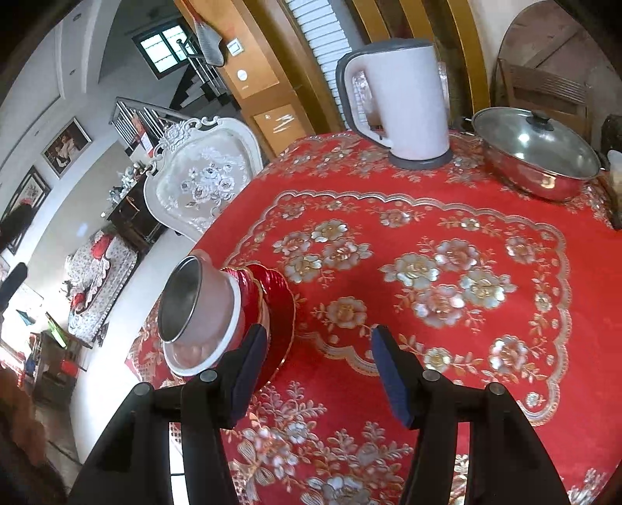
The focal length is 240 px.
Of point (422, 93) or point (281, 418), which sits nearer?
point (281, 418)

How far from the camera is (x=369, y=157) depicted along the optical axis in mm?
486

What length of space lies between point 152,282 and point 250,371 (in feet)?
8.945

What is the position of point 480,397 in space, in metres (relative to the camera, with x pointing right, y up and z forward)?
(0.061, -0.049, 0.064)

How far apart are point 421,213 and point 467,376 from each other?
0.794ft

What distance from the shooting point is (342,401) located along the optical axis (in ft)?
0.742

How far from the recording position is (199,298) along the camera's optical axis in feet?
0.656

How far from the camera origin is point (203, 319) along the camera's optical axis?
20.3 centimetres

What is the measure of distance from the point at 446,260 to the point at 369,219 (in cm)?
14.3

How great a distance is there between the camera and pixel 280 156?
2.225 ft

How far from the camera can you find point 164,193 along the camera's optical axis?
2.403ft

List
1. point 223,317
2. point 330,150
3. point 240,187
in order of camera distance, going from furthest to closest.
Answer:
point 240,187 > point 330,150 > point 223,317

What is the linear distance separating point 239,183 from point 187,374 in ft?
2.671

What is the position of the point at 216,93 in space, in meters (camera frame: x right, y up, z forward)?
(-1.540, 2.659, 2.709)

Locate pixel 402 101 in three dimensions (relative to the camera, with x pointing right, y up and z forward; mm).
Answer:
(141, 272, 308)

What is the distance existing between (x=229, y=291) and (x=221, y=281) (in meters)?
0.013

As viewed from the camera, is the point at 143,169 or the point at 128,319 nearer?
the point at 128,319

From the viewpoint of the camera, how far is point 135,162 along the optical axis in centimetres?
267.4

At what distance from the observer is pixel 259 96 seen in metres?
0.965

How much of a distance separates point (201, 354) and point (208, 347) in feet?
0.039

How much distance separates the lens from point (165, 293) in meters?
0.251

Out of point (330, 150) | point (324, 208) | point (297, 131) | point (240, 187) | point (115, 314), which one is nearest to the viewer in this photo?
point (324, 208)

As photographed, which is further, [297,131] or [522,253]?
[297,131]
